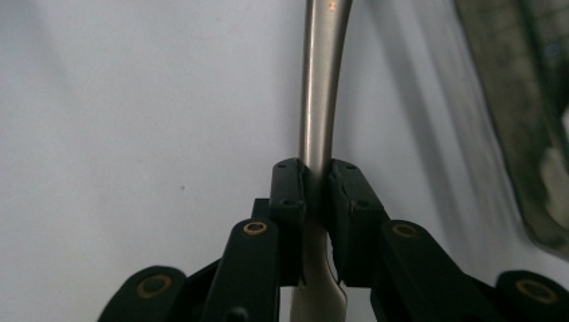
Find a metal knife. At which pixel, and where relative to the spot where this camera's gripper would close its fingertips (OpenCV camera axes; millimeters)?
[321, 101], offset (2, -23, -31)

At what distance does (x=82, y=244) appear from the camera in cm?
12.8

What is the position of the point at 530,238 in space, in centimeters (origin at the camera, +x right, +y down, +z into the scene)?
(9.6, 3.0, 11.2)

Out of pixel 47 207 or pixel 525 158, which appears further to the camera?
pixel 47 207

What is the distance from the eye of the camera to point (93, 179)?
0.125 meters

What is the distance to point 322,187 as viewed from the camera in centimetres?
8.8

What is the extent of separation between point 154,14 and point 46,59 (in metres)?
0.051

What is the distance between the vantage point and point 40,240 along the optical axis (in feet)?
0.421

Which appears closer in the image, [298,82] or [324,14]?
[324,14]

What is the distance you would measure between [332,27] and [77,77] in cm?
11.0

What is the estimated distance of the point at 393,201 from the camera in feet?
0.397

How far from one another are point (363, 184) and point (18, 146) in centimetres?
14.5

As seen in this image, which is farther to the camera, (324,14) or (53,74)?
(53,74)

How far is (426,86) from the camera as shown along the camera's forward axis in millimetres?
117

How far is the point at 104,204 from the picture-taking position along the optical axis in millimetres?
126

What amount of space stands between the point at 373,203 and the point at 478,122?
0.078m

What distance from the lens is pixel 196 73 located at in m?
0.120

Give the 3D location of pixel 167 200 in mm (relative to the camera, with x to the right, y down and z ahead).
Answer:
(-50, 17, 125)
